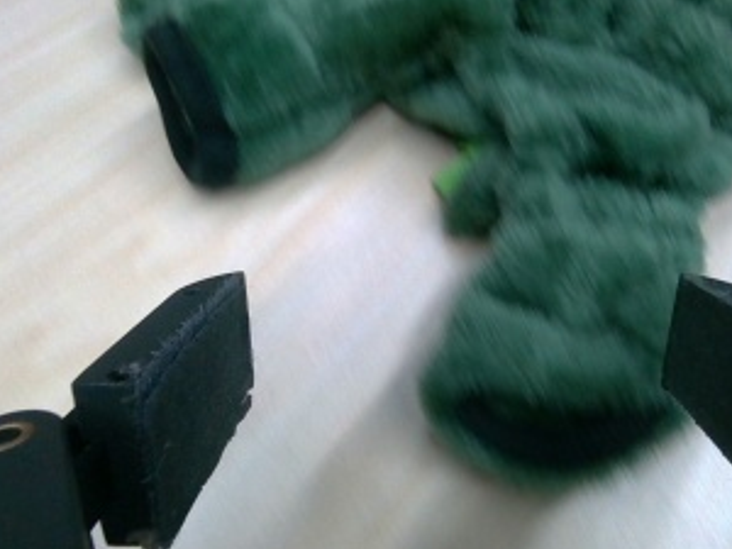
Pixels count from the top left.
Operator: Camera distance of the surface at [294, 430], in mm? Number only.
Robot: 135
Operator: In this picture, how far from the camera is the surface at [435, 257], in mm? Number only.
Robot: 156
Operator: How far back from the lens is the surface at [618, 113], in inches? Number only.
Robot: 5.4
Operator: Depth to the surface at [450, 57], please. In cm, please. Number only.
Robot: 16.1
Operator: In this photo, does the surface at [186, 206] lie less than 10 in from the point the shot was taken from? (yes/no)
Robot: yes
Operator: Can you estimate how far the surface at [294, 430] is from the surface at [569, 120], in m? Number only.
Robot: 0.110
